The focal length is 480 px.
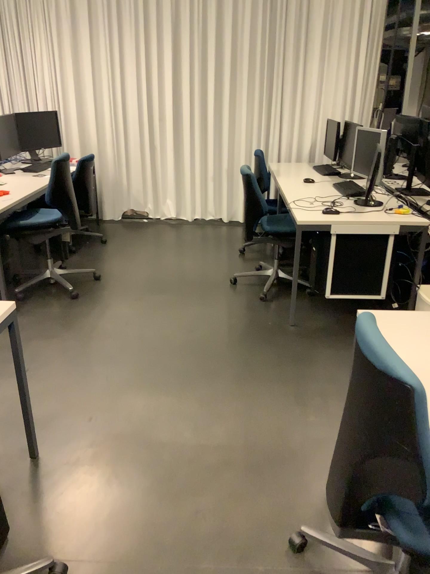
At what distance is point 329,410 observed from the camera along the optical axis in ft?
7.75

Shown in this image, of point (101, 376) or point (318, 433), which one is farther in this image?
point (101, 376)

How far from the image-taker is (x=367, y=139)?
3.69m

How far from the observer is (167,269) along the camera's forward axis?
13.7ft

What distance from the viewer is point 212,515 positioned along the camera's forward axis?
1.79 m

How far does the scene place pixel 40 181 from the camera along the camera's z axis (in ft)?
12.4

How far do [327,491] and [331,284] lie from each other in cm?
192

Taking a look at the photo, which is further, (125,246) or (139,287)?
(125,246)

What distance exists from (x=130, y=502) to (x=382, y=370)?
124 cm

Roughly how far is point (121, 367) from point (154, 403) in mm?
396

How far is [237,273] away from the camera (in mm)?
4078

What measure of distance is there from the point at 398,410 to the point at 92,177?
4281 mm

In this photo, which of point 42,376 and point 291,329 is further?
point 291,329

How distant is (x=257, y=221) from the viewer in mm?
3615

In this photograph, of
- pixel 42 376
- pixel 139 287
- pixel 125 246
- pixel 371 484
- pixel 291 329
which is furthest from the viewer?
pixel 125 246

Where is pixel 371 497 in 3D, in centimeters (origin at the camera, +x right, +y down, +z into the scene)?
(40, 55, 122)

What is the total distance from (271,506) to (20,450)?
110 cm

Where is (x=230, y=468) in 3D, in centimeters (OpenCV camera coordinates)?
(7, 79, 201)

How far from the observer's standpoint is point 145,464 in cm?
203

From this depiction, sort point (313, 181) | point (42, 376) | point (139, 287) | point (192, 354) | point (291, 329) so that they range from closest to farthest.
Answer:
point (42, 376) < point (192, 354) < point (291, 329) < point (139, 287) < point (313, 181)

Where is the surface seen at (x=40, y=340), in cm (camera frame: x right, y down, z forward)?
(-108, 37, 297)

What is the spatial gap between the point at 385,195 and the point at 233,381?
1989 millimetres

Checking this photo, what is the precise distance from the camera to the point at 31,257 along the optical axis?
4352 mm
